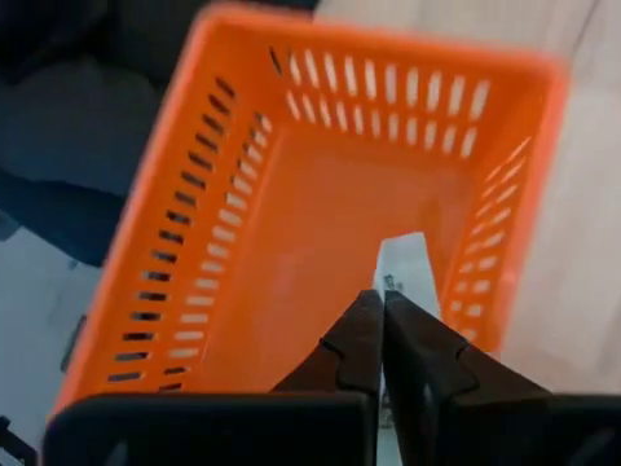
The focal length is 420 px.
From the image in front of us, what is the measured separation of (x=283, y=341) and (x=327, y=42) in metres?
0.105

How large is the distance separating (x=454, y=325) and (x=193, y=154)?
0.331 ft

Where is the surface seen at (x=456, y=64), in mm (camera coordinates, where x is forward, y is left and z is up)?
(108, -38, 44)

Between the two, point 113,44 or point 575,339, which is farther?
point 113,44

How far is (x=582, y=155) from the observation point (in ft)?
0.461

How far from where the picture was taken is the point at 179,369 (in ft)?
0.521

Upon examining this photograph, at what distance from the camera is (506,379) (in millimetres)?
60

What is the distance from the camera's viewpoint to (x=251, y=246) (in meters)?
0.169

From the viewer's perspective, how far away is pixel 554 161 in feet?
0.468

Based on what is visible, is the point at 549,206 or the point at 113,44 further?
the point at 113,44

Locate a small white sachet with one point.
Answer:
[409,263]

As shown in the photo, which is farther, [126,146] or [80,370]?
[126,146]

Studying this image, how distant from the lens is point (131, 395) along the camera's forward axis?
0.036 meters

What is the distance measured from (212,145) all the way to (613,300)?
14.2 cm

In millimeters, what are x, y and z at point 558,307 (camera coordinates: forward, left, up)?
(135, -83, -25)

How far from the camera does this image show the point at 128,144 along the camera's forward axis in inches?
16.61

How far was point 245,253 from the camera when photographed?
0.169 meters

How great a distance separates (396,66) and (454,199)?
0.055m
